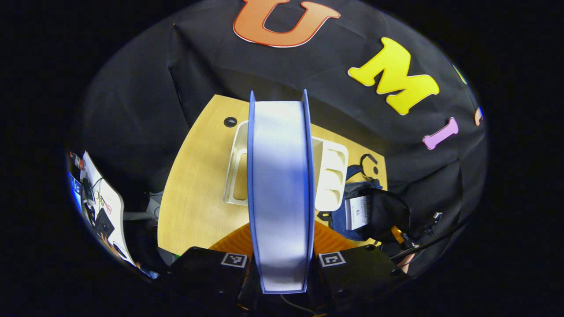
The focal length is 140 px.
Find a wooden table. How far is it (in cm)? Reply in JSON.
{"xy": [198, 193], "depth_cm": 39.3}
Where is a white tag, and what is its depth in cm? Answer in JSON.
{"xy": [358, 212], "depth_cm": 49.2}
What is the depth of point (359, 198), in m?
0.518
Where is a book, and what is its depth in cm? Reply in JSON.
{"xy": [280, 193], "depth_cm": 9.0}
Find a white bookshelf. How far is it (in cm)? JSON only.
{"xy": [330, 173], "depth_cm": 39.5}
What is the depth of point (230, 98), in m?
0.567
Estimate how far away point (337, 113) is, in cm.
53.4
